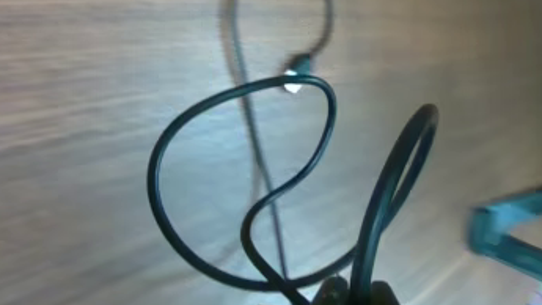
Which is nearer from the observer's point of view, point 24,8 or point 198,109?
point 24,8

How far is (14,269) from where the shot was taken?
24.6cm

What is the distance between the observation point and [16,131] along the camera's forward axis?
24.3 centimetres

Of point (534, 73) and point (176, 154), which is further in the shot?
point (534, 73)

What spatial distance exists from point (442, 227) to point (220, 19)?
34.5 cm

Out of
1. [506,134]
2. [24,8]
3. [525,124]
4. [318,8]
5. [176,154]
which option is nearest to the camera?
[24,8]

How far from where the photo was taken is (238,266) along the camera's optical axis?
0.34 meters

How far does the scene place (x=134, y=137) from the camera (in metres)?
0.28

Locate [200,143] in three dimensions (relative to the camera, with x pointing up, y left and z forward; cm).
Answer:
(0.5, 4.0, 31.0)

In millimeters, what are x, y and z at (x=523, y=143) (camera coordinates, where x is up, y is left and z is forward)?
(12, -376, 711)

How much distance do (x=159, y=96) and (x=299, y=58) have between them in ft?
0.38

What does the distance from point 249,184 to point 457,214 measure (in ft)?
1.05

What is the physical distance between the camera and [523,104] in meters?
0.71

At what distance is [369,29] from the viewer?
16.69 inches

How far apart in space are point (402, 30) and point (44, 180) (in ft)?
1.09

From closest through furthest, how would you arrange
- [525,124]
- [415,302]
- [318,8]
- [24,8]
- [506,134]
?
[24,8], [318,8], [415,302], [506,134], [525,124]

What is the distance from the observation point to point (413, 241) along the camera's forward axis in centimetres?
49.2

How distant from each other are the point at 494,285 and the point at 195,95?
52.2 centimetres

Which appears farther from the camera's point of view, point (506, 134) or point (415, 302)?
point (506, 134)

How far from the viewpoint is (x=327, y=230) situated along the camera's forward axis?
0.40 metres

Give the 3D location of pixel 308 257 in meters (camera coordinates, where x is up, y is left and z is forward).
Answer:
(-0.077, -0.029, 0.382)

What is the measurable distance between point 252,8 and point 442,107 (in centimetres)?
27.5

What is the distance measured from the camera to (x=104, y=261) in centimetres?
27.5
